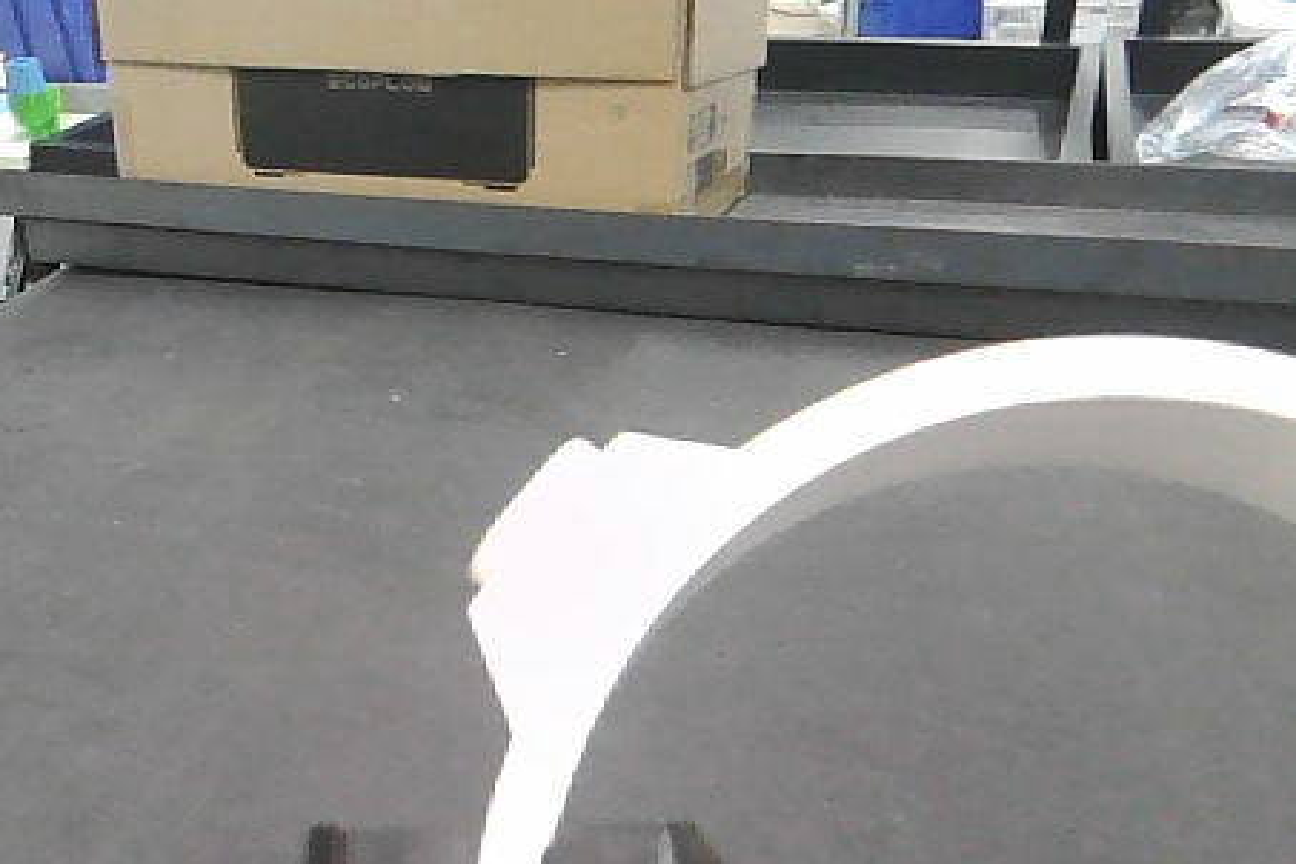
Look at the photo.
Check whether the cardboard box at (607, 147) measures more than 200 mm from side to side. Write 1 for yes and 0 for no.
0
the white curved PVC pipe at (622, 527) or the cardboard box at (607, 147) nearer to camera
white curved PVC pipe
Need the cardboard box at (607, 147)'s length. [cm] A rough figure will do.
50
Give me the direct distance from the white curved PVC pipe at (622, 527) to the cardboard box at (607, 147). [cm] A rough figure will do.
94
